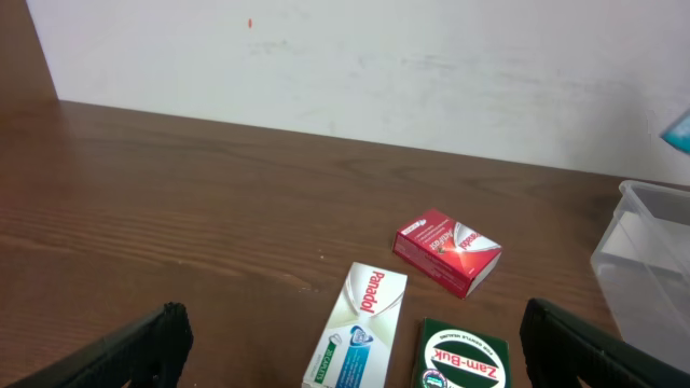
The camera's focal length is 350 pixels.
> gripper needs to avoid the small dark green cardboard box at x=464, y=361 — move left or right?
left
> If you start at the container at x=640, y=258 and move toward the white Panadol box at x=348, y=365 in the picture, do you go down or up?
down
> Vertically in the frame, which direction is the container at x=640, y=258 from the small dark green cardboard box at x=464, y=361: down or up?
up
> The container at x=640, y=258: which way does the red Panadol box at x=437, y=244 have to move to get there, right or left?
right
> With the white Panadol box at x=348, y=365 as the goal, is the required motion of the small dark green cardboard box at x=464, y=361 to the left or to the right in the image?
left
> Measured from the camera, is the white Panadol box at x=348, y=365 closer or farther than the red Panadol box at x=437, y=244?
closer
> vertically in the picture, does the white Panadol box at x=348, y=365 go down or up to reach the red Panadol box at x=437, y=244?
up
